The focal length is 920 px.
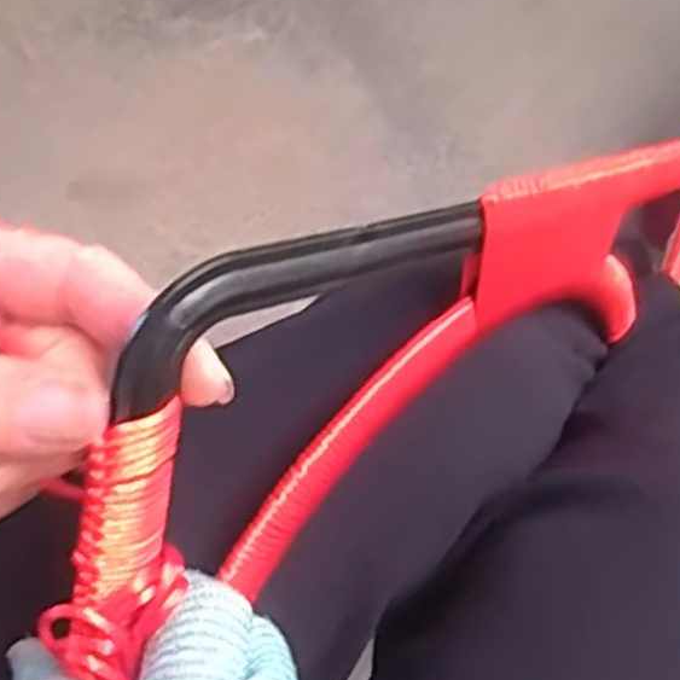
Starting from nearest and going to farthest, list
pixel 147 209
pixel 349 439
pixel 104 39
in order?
pixel 349 439
pixel 147 209
pixel 104 39

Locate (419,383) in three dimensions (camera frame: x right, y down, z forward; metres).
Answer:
(0.024, 0.013, 0.276)

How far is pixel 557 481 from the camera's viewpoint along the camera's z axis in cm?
29.0

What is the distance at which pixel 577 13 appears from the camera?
81.3 cm

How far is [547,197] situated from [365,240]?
8.1 cm

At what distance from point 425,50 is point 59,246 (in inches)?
25.71

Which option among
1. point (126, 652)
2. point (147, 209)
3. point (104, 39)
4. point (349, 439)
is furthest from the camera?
point (104, 39)

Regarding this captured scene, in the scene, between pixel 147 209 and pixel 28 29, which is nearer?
pixel 147 209

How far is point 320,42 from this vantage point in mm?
823

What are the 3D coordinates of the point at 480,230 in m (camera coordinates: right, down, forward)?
(0.040, -0.031, 0.261)

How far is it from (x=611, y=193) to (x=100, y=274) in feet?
0.59

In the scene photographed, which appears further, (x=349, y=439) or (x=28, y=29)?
(x=28, y=29)

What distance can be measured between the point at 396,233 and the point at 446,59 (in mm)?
616

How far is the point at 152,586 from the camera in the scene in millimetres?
225

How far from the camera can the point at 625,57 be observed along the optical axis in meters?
0.79

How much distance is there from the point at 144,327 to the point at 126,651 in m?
0.08

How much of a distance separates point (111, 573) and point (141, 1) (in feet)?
2.51

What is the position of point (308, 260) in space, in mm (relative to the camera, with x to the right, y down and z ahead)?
(-7, -19, 215)

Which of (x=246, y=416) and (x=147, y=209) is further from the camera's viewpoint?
(x=147, y=209)

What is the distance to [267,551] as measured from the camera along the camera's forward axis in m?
0.27

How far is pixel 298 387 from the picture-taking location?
29.7 cm

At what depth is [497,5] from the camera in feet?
2.67

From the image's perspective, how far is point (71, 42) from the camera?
847 millimetres
